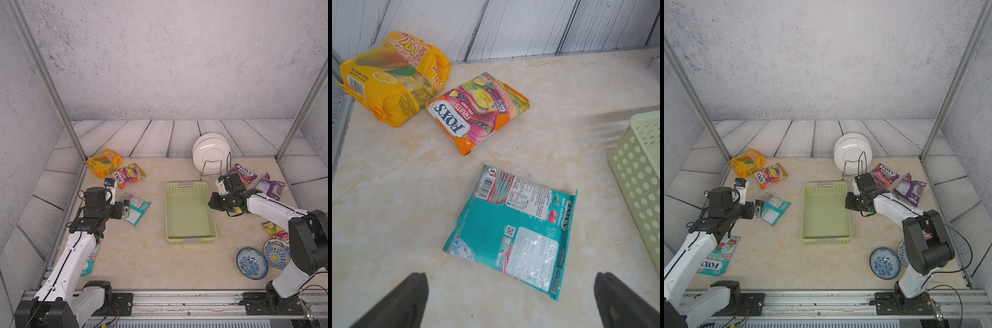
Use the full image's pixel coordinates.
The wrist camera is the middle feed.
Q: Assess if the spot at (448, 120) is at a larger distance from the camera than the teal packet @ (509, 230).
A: Yes.
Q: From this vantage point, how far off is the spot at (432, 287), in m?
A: Close to 0.235 m.
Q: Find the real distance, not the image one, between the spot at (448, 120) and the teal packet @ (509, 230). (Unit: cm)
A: My estimate is 20.6 cm.
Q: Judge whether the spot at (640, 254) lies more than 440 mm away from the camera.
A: No.
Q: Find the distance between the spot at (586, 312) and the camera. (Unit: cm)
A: Maybe 21.6 cm.
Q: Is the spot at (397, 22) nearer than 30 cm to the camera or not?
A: No.
